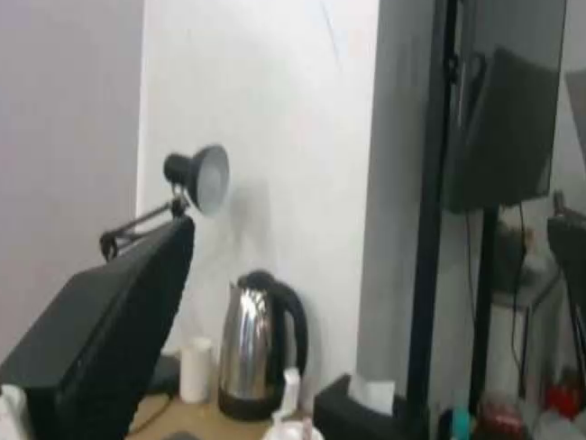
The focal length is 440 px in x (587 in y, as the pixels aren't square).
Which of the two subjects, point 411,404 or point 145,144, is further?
point 145,144

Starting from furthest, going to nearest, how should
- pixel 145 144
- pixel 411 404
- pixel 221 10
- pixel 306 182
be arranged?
pixel 145 144
pixel 221 10
pixel 306 182
pixel 411 404

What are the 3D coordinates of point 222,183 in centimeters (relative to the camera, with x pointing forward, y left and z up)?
(104.7, 16.4, 6.5)

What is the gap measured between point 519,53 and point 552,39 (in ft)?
1.391

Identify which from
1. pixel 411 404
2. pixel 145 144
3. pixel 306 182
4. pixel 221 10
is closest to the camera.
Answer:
pixel 411 404

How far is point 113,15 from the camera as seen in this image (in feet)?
4.553

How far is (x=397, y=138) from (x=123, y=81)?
0.908 metres

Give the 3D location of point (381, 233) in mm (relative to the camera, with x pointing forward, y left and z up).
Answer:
(1010, -208, -23)

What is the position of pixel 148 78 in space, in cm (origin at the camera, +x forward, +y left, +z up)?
(144.5, 46.5, 34.4)

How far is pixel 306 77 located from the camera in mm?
1039

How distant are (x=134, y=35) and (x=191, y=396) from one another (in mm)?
882

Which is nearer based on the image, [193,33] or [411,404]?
[411,404]

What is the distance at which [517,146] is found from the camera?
1.110m

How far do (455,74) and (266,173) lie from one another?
0.502 m

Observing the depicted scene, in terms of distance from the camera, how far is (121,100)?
143.7 cm

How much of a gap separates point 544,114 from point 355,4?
0.811 m

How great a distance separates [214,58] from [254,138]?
0.238m

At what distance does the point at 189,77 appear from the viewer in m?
1.313

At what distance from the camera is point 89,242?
1.453 m

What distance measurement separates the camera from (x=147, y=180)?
1.473 metres

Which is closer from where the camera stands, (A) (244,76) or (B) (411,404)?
(B) (411,404)

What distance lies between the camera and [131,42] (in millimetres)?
1428

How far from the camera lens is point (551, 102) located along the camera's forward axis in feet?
4.652
